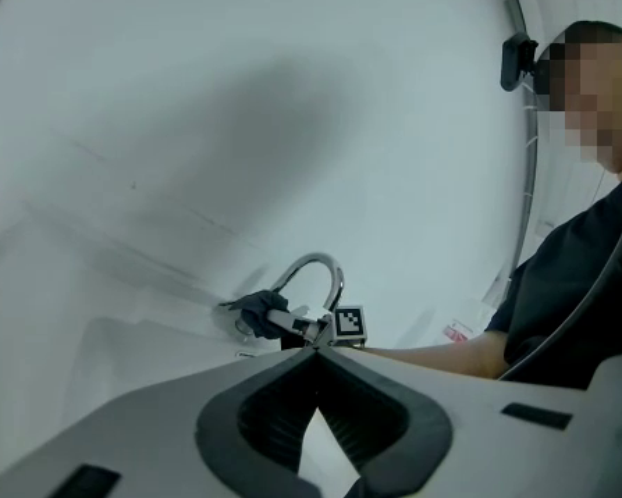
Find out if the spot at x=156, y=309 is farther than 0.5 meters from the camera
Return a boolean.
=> False
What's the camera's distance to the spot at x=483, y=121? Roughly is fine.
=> About 0.72 meters
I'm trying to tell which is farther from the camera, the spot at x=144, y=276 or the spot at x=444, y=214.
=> The spot at x=444, y=214
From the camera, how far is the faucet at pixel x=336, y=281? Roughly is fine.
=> About 0.42 meters
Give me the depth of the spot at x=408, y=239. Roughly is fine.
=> About 0.76 meters
